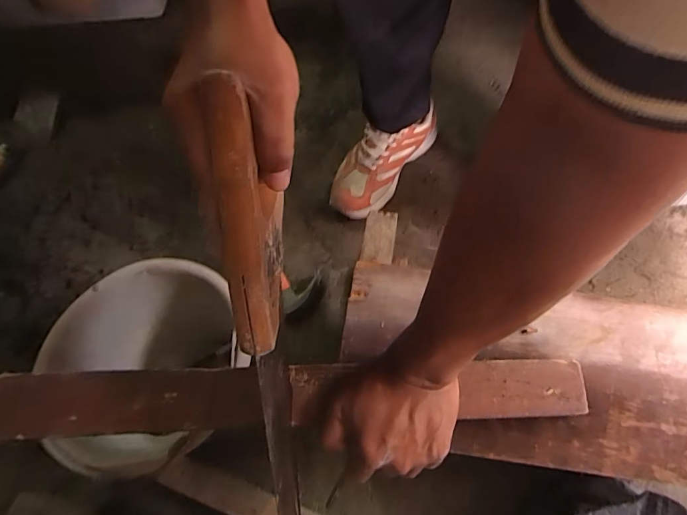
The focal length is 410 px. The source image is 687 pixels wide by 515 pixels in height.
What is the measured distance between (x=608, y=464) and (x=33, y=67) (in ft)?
4.174

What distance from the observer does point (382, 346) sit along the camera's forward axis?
0.428 m

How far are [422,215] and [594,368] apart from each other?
0.419 metres

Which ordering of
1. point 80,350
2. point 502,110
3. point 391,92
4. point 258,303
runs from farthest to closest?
point 391,92, point 80,350, point 258,303, point 502,110

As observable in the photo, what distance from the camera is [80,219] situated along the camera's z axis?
0.733 metres

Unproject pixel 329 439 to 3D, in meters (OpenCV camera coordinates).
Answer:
(-0.010, 0.155, 0.355)

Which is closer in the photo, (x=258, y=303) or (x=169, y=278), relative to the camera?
(x=258, y=303)

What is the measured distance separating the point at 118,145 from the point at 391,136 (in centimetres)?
56.7

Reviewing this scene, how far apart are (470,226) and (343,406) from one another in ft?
0.652

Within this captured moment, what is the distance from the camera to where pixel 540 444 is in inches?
15.12

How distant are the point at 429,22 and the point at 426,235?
1.116ft

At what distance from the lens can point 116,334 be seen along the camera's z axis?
1.970 ft

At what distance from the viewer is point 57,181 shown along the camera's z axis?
0.798 metres

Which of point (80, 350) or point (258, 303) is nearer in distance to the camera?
point (258, 303)

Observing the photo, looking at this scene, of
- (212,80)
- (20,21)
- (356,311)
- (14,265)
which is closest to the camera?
(212,80)

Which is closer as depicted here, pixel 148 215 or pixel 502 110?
pixel 502 110

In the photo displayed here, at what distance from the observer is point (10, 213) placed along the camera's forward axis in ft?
2.513

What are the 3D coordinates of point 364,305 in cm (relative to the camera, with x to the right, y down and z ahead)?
(2.5, 5.2, 44.8)

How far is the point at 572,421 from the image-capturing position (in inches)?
15.38

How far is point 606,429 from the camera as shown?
1.268 feet

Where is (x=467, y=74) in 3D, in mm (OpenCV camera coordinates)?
(287, -421, 922)

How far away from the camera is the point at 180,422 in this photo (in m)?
0.382

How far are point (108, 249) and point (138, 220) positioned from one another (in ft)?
0.222
